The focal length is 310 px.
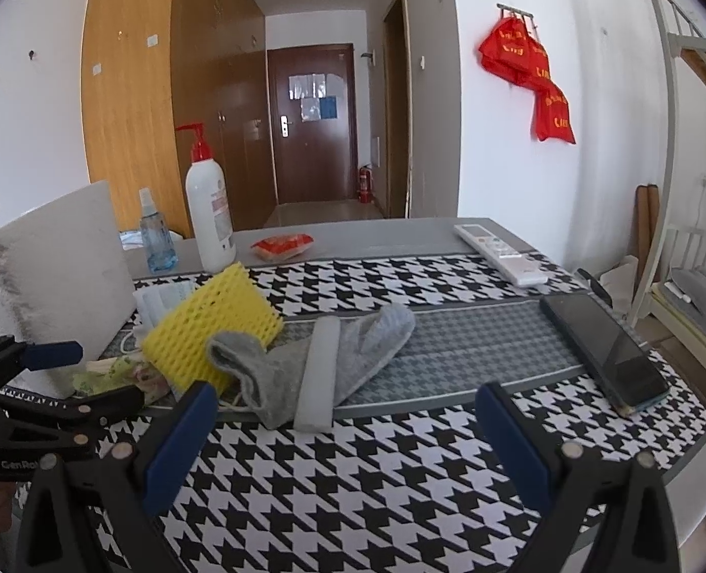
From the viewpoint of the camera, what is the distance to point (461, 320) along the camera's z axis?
0.903 feet

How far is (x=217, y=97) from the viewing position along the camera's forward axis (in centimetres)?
159.1

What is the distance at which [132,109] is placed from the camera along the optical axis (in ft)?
3.349

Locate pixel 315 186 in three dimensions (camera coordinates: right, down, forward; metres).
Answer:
(-0.463, -1.254, 3.728)

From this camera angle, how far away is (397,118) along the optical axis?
2.410 meters

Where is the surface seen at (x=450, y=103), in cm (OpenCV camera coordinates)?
(44.7, -83.2, 118.6)

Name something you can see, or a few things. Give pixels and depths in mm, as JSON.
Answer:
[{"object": "orange packet", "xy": [282, 246], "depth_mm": 392}, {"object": "black phone", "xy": [603, 350], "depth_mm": 202}, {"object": "remote", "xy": [499, 253], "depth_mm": 360}, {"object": "blue spray bottle", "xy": [158, 239], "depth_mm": 386}, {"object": "white pump bottle", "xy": [208, 213], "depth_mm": 346}, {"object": "grey sock", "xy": [370, 344], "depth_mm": 237}]

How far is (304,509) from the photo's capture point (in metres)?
0.130

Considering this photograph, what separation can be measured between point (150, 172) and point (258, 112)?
199.6 cm

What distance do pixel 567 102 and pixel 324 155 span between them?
9.832 feet

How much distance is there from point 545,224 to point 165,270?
63.90 inches

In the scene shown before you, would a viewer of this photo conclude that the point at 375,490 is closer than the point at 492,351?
Yes

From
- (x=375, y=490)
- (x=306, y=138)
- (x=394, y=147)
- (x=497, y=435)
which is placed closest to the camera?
(x=497, y=435)

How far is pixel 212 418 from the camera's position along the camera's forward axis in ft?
0.314

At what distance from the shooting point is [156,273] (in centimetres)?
39.5

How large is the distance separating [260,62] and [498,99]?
284.7 centimetres

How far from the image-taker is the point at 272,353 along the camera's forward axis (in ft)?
0.776

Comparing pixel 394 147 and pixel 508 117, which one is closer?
pixel 508 117
